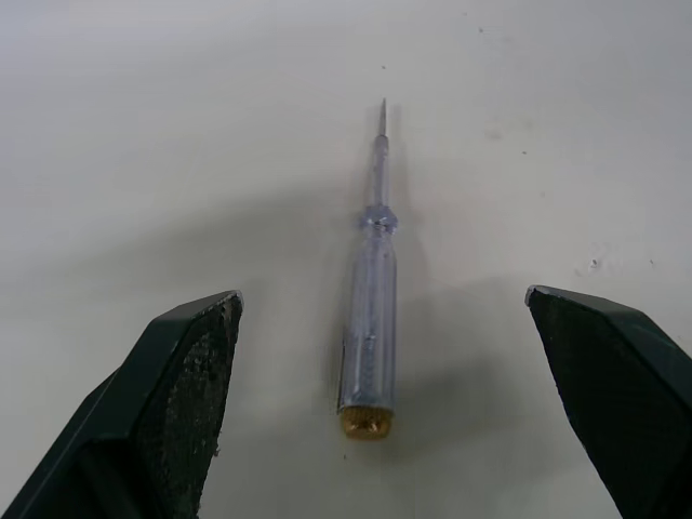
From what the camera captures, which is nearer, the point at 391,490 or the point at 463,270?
the point at 391,490

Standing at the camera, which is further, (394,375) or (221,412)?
(394,375)

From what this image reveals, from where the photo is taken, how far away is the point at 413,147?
0.162 metres

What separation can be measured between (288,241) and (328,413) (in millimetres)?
55

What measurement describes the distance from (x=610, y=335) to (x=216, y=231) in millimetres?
114

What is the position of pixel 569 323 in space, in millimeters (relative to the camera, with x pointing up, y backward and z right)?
(-13, -86, 45)

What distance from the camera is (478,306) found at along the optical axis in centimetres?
12.2

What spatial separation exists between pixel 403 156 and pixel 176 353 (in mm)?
117

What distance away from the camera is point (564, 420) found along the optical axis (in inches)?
3.94

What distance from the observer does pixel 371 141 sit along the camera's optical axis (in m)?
0.165

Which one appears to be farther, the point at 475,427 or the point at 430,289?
the point at 430,289

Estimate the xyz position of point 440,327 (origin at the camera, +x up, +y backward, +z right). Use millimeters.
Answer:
(-19, -120, 26)

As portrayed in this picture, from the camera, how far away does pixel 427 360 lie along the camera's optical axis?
116 mm

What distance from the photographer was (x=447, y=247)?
134mm

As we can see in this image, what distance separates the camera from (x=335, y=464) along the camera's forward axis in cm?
10.3

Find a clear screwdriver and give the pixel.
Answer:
[369,314]

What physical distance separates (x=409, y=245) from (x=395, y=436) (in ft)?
0.185

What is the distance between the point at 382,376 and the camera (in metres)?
0.107
